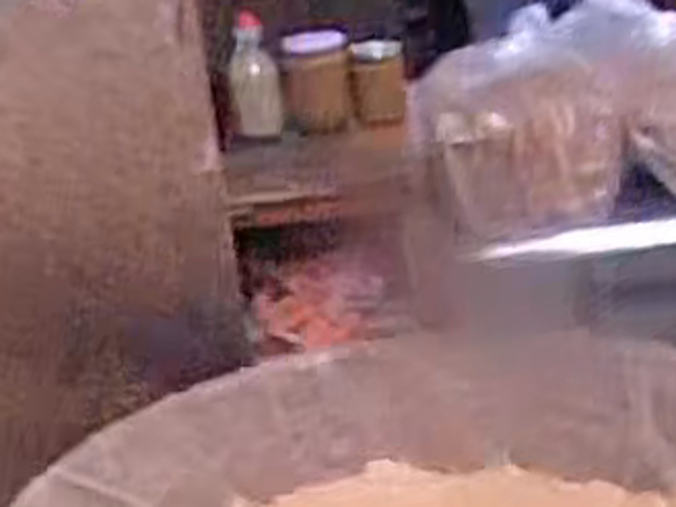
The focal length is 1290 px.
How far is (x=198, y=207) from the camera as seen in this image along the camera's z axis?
134.2 centimetres

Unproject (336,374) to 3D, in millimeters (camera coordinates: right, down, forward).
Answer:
(-1, 124, 1327)

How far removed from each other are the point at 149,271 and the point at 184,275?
0.041m

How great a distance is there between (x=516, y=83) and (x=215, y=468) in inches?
19.45

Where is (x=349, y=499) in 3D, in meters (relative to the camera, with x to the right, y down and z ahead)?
(0.011, 0.243, 1.276)

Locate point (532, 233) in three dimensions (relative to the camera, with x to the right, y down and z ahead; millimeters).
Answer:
(179, -18, 1200)

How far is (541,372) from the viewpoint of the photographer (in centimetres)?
131.2

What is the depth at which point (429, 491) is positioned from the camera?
129.0 cm

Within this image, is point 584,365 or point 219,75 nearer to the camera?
point 584,365

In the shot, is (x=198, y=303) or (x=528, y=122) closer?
(x=528, y=122)

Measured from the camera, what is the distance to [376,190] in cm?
134.1

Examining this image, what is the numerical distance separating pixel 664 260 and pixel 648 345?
0.102 m

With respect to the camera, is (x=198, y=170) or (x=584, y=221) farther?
(x=198, y=170)

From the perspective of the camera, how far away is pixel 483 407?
1.345 meters

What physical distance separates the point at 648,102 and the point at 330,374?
0.413 m

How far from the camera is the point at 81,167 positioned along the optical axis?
1284 mm

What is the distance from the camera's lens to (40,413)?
145.6 centimetres

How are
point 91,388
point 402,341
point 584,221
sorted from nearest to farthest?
point 584,221
point 402,341
point 91,388

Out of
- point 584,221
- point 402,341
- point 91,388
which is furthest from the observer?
point 91,388

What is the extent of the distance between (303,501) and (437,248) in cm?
28.4

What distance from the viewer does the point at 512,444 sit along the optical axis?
1363mm

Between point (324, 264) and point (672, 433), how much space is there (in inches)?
15.94

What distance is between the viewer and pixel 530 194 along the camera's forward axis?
3.938 feet
